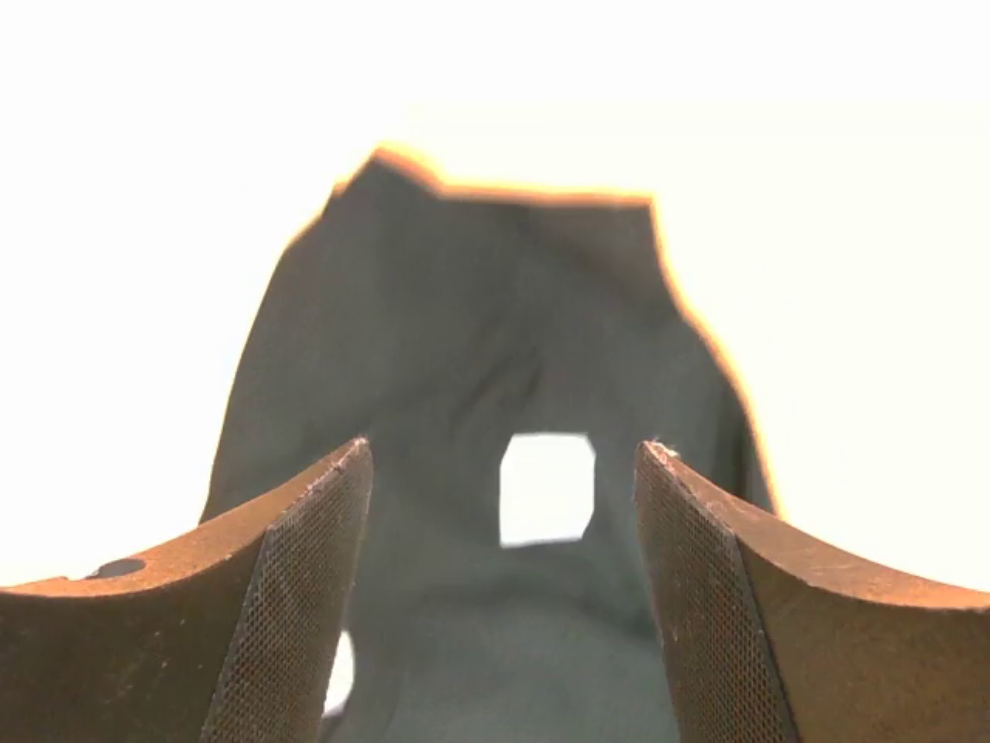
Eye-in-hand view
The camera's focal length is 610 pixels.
Operator: How should I move, left or right, to get my gripper in line with the dark t-shirt seen at [435, 325]?
A: left
B: right
Robot: A: left
Operator: Along the approach direction, how far must the gripper still advance to reach the dark t-shirt seen at [435, 325]?
A: 145 mm
B: 39 mm
C: 75 mm
Robot: A: 145 mm
